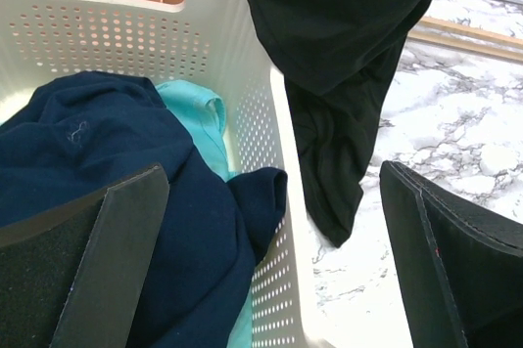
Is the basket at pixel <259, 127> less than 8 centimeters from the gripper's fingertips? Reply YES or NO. NO.
